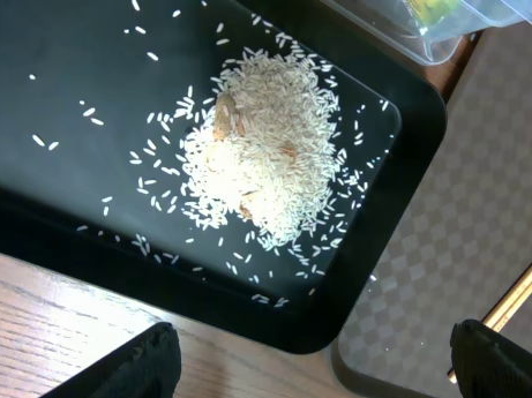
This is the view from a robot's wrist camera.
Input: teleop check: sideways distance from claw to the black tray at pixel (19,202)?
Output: 16.9 cm to the left
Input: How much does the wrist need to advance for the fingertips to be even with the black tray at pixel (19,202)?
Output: 12.2 cm
